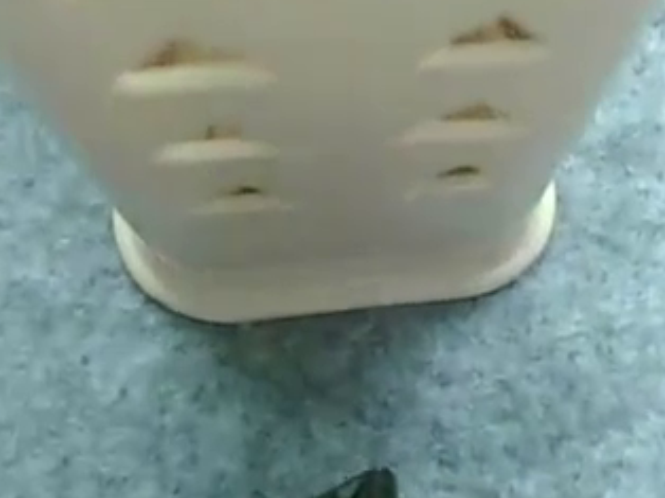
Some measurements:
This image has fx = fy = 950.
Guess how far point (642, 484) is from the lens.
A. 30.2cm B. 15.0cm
B. 15.0cm

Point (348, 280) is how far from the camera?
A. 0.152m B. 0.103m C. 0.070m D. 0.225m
A. 0.152m

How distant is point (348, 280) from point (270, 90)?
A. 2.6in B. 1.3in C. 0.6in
A. 2.6in

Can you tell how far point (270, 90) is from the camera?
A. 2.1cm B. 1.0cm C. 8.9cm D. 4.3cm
C. 8.9cm

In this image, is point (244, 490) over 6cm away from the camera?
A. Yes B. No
A. Yes

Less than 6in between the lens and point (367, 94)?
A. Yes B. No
A. Yes

